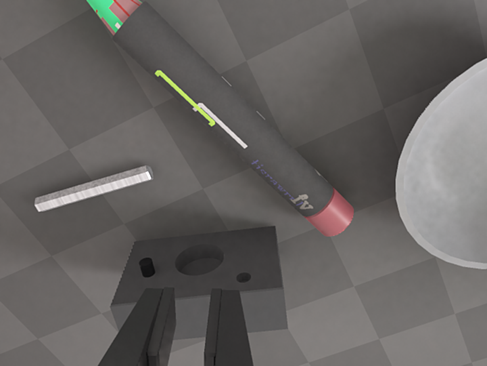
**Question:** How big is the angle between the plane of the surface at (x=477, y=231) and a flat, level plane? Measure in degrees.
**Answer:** 47°

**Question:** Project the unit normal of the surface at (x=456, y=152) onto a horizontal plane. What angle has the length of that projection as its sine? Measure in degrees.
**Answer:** 0°

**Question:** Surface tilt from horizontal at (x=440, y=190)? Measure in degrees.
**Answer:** 20°

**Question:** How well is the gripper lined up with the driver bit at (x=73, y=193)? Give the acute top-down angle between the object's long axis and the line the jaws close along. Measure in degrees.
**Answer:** 19°

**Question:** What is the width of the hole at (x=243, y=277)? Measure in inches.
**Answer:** 0.2 inches

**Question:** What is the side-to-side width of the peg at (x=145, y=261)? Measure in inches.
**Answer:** 0.2 inches

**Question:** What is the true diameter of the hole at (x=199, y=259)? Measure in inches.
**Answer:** 0.8 inches

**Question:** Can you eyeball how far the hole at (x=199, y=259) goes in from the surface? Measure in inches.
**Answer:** 0.3 inches

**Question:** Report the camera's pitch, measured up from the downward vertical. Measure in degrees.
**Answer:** 28°

